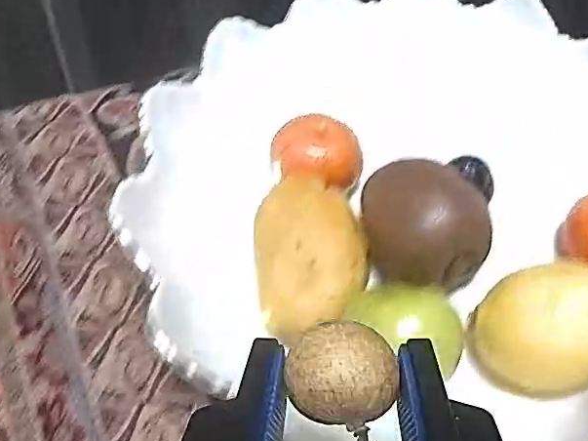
**Question:** Roughly how far is the white scalloped bowl at (431, 76) from the small tan round fruit at (338, 371) in the actual scene?
**Answer:** 26.3 cm.

**Question:** Width of the small tan round fruit at (338, 371) please.
**Answer:** 2.2 cm.

**Question:** From this vantage point, how far off is the small tan round fruit at (338, 371)?
**Answer:** 10.9 cm.

